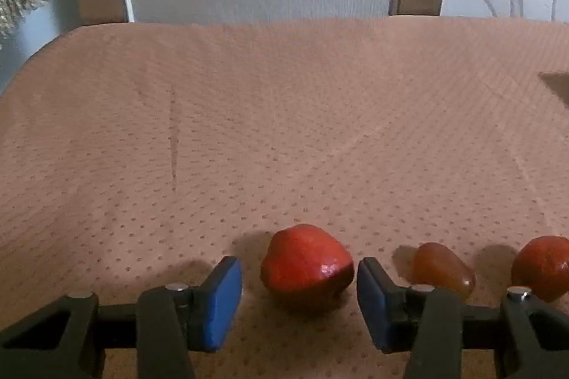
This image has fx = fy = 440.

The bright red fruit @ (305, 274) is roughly 3.3 cm across.
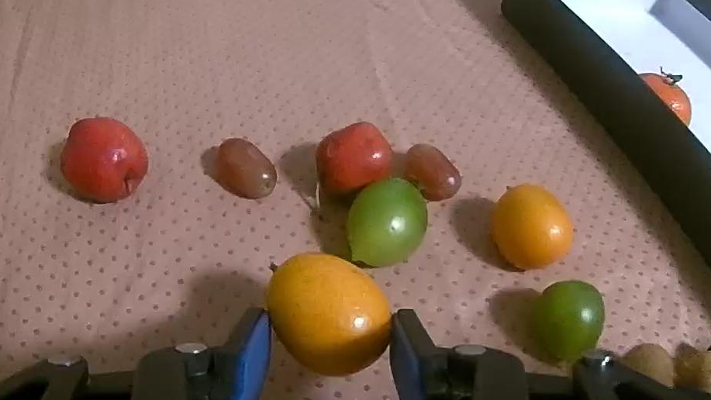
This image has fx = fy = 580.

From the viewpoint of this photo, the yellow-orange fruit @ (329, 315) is 14.3 cm away.
